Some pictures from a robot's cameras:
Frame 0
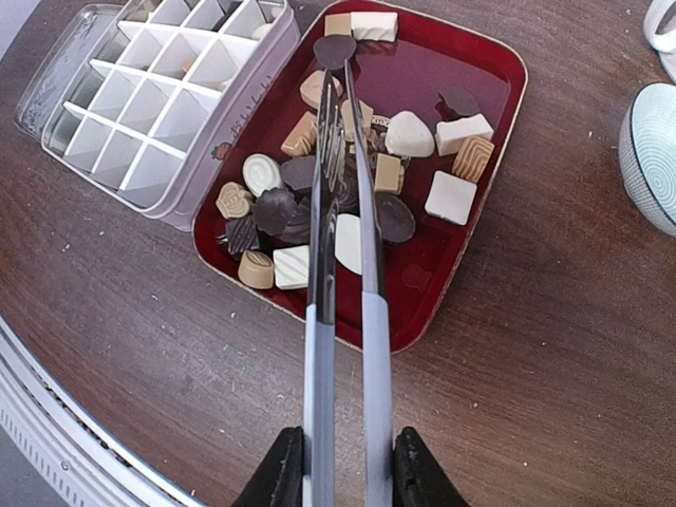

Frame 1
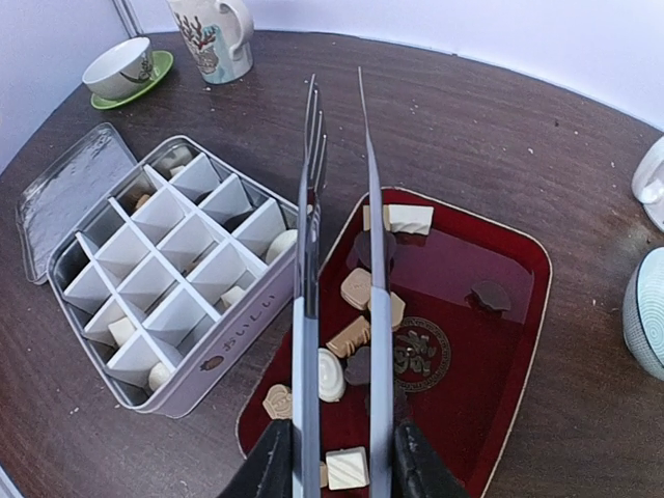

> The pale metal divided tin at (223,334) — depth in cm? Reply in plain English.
I'd estimate 21.5 centimeters.
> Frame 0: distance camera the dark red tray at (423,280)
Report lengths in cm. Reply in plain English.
The depth is 22.1 centimeters.
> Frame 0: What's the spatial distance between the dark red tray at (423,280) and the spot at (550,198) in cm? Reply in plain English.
My estimate is 10.9 centimeters.
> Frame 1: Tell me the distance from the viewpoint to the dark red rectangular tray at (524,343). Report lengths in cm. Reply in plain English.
About 22.8 centimeters from the camera.
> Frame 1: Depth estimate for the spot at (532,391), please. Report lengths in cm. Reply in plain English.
21.6 centimeters, roughly.
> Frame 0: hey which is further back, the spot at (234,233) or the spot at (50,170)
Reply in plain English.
The spot at (50,170) is the more distant one.
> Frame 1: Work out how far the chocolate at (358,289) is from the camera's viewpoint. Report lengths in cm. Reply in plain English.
Somewhere near 25.6 centimeters.
